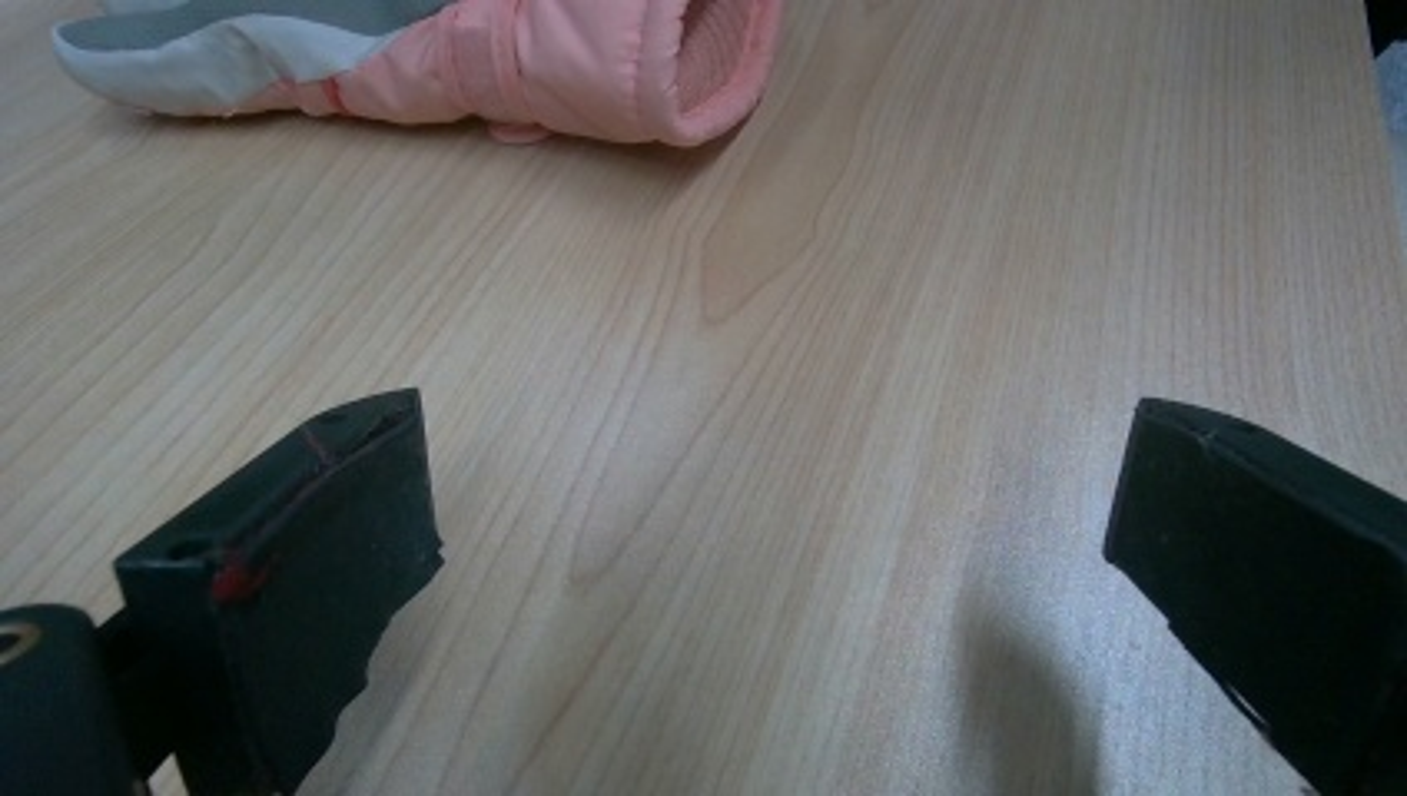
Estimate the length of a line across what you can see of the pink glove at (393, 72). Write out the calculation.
True span ≈ 18.7 cm
Edges: (71, 72), (764, 72)
Apparent span = 764 − 71 = 693 px
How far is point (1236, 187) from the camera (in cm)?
15.8
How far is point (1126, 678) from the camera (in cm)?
10.2
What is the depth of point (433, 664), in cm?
11.0
